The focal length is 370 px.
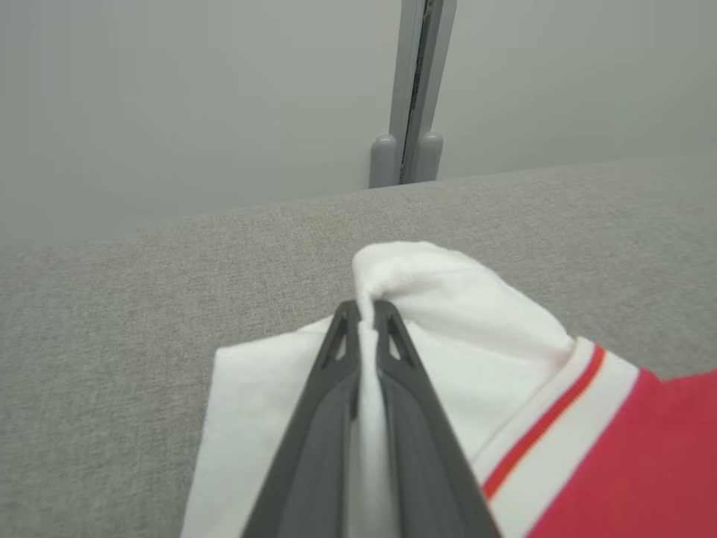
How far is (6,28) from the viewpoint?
361mm

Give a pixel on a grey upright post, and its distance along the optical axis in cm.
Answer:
[416, 90], 52.7 cm

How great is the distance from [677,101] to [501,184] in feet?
2.183

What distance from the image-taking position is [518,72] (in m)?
0.538

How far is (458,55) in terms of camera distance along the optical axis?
0.502 meters

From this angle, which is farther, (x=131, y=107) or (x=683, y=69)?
(x=683, y=69)

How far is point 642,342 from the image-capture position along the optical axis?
0.166 m

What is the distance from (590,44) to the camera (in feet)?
1.743

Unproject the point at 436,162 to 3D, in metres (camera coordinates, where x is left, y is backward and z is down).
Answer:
(-0.132, -0.614, -0.179)

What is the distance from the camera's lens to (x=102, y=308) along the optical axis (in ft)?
0.561

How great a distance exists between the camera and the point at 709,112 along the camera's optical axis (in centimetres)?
68.6

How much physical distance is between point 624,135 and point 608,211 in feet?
1.902

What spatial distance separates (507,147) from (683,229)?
432 mm

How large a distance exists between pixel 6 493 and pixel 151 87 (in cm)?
44.7

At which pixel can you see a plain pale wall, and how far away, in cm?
(122,112), 44.5 cm

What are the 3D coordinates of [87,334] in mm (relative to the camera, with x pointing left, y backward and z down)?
(118, -160, 28)

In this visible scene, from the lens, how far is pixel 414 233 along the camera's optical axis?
222 millimetres

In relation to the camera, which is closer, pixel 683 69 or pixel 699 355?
pixel 699 355

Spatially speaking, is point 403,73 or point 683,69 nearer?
point 403,73
